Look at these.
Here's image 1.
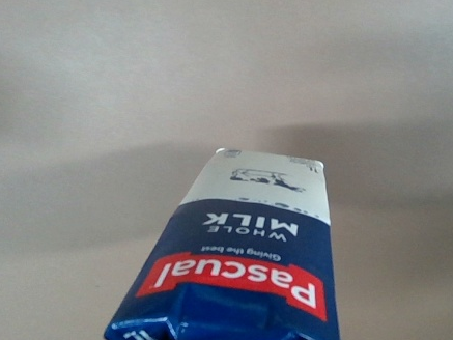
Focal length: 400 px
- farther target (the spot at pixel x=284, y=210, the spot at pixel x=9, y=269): the spot at pixel x=9, y=269
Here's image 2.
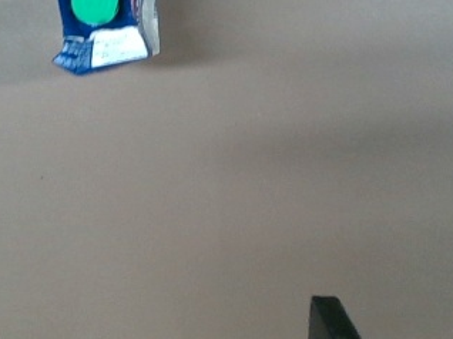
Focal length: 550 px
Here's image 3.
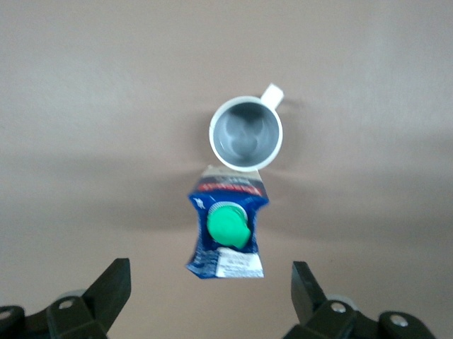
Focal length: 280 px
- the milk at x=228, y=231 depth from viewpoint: 24 cm
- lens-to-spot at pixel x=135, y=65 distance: 40 cm
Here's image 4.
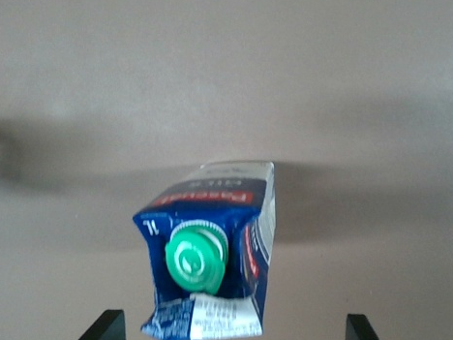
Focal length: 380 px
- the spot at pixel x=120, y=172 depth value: 40 cm
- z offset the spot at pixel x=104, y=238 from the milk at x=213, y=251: 23 cm
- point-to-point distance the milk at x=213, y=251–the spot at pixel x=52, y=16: 32 cm
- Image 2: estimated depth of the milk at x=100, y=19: 36 cm
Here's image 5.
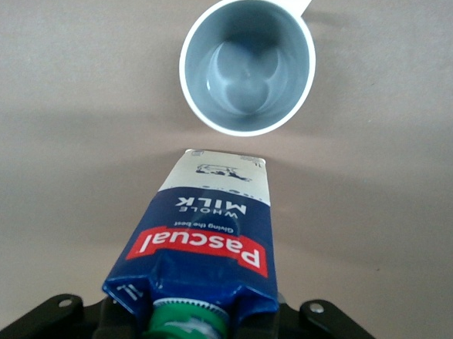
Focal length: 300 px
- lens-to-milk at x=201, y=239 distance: 12 cm
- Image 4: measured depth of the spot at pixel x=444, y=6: 34 cm
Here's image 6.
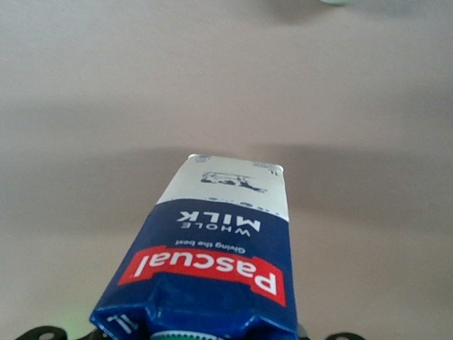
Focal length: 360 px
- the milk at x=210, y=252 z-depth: 13 cm
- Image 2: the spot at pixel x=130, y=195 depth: 60 cm
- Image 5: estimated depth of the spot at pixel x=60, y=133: 30 cm
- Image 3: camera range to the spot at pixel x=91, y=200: 43 cm
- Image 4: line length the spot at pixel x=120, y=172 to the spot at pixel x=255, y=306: 26 cm
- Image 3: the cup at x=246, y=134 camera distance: 40 cm
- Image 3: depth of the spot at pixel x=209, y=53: 39 cm
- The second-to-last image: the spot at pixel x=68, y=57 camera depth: 28 cm
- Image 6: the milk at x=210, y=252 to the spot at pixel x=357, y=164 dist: 30 cm
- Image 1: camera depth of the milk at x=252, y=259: 13 cm
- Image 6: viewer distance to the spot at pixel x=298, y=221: 41 cm
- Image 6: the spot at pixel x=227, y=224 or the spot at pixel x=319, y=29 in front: the spot at pixel x=227, y=224
